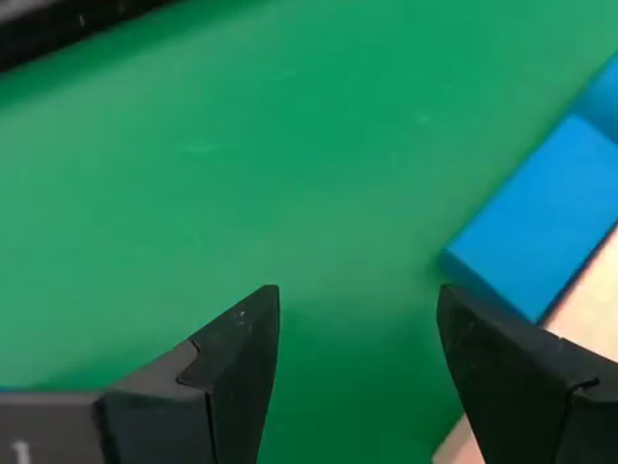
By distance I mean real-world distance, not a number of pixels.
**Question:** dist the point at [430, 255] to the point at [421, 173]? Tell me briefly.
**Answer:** Estimated: 2.8 centimeters.

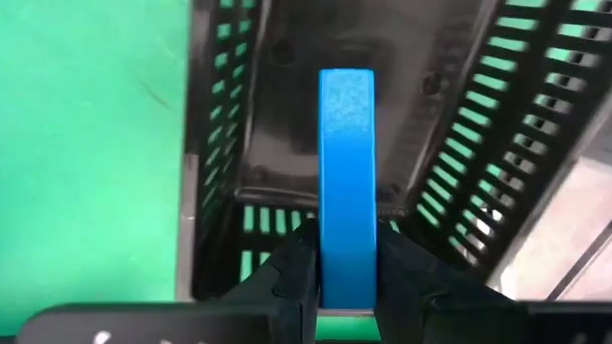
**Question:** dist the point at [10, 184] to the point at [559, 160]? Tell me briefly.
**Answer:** Estimated: 19.0 centimeters.

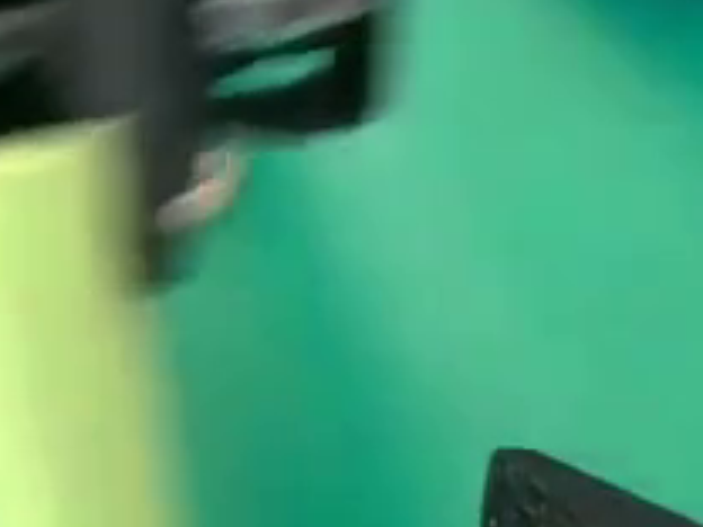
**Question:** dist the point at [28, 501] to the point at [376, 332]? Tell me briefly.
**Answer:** Estimated: 22.9 centimeters.

